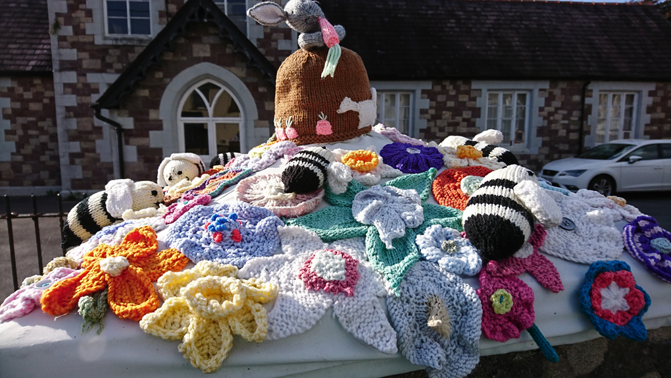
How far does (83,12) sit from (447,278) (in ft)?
31.6

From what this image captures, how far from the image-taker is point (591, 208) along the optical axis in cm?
198

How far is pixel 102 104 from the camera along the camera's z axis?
723cm

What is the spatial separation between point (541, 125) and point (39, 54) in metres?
12.6

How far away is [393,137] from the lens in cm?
267

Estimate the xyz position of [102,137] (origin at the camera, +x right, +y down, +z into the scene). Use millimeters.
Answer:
(-5202, -1152, 8469)

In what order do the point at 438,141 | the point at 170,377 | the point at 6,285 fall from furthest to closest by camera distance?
the point at 438,141 > the point at 6,285 > the point at 170,377

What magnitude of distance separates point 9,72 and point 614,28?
51.6ft

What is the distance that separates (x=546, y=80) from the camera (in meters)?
9.56

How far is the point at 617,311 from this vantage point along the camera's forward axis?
1.61 metres

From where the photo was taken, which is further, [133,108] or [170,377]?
[133,108]

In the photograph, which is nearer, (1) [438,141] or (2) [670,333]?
(2) [670,333]

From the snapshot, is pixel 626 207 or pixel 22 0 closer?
pixel 626 207

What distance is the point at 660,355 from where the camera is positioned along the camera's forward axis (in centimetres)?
178

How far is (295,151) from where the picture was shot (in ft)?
7.16

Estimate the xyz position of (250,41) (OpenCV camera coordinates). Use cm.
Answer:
(-182, -317, 816)

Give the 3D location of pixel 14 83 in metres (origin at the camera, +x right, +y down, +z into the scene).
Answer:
(-7.66, -2.52, 9.07)

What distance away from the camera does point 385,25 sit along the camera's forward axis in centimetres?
986

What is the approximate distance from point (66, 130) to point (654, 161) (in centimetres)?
1277

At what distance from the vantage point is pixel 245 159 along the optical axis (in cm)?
239

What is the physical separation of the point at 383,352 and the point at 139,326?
874 mm

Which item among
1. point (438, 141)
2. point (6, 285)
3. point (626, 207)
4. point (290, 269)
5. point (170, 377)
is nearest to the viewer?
point (170, 377)

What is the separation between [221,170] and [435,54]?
8238 mm
